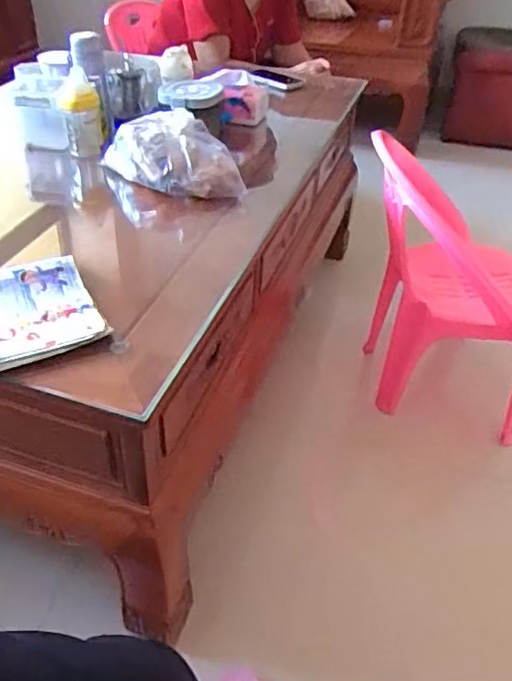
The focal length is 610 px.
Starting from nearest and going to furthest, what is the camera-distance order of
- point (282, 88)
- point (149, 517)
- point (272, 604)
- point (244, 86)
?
point (149, 517)
point (244, 86)
point (272, 604)
point (282, 88)

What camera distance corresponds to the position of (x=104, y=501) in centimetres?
82.4

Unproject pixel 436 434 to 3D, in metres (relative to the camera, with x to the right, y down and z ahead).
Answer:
(0.449, 0.238, 1.540)

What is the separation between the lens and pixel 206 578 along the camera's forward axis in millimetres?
1528

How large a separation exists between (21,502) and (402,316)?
0.943 m

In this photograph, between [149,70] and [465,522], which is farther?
[465,522]

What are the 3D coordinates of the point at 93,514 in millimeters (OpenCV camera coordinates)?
(-234, 250, 848)

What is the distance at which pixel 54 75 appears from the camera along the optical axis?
1218 mm

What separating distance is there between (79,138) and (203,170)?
29.8 cm

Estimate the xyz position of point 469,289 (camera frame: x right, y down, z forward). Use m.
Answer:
(0.473, -0.112, 1.394)

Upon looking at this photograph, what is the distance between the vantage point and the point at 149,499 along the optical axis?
31.36 inches

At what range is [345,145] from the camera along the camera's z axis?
1830 millimetres

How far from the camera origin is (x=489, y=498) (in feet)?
4.713

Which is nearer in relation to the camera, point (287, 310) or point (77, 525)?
point (77, 525)

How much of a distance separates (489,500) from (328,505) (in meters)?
0.383

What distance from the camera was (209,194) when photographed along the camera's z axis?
1.100 meters

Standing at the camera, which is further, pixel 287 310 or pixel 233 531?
pixel 233 531

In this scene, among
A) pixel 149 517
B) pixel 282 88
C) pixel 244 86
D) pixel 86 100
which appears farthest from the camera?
pixel 282 88

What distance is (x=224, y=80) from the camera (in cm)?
132.4

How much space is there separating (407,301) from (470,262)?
162mm

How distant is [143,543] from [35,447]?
202mm

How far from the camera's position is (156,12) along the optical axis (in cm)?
214.7

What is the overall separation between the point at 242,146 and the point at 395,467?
0.875 meters
